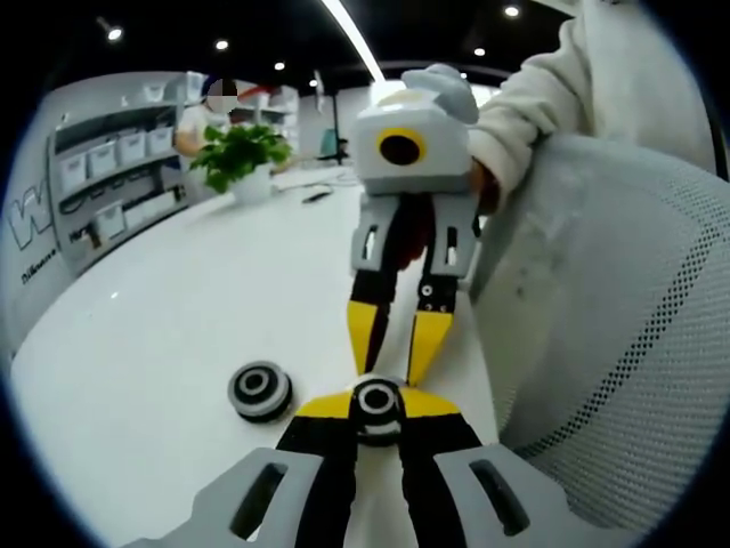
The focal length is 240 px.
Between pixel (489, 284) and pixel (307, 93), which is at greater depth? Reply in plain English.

Looks like pixel (307, 93).

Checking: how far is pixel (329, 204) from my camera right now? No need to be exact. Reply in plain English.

60 centimeters or so.

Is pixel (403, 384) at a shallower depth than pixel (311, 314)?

Yes

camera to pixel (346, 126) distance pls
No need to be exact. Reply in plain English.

Its depth is about 429 centimeters.

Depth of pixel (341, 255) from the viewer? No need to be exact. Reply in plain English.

Its depth is about 33 centimeters.

